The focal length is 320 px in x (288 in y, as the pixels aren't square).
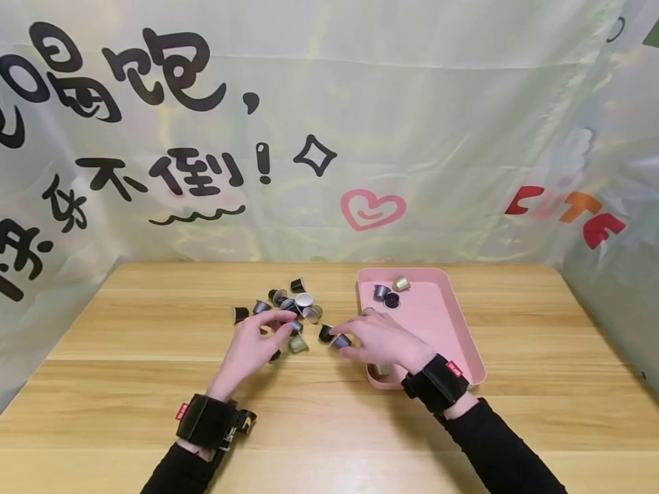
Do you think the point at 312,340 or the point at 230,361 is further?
the point at 312,340

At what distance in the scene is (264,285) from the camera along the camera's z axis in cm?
70.3

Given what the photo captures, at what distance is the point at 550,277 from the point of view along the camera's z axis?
2.330 feet

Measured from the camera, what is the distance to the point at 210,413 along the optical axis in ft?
1.250

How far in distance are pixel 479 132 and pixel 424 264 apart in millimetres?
358

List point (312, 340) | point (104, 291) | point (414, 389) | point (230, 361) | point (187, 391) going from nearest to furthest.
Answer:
point (414, 389) → point (230, 361) → point (187, 391) → point (312, 340) → point (104, 291)

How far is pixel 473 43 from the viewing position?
0.397 metres

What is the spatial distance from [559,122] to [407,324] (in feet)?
1.454

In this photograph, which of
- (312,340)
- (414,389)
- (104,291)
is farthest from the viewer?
(104,291)

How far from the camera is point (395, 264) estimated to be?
0.762m

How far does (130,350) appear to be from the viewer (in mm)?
569

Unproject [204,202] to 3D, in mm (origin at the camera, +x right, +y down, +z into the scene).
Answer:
(-235, -92, 610)

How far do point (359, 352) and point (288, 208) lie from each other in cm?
32.4

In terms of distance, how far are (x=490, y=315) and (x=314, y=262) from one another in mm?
385

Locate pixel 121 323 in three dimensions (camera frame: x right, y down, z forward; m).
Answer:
(-0.387, 0.158, 0.605)

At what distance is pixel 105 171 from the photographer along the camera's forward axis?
1.860 feet

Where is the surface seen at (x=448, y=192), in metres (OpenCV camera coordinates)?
(0.219, -0.112, 0.590)

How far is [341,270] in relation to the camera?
2.418 feet

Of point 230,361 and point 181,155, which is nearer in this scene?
point 230,361

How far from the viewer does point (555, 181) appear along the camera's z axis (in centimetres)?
58.0

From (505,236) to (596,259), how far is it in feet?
0.528

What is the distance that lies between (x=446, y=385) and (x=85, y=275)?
68.0 centimetres

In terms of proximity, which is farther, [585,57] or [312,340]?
[312,340]
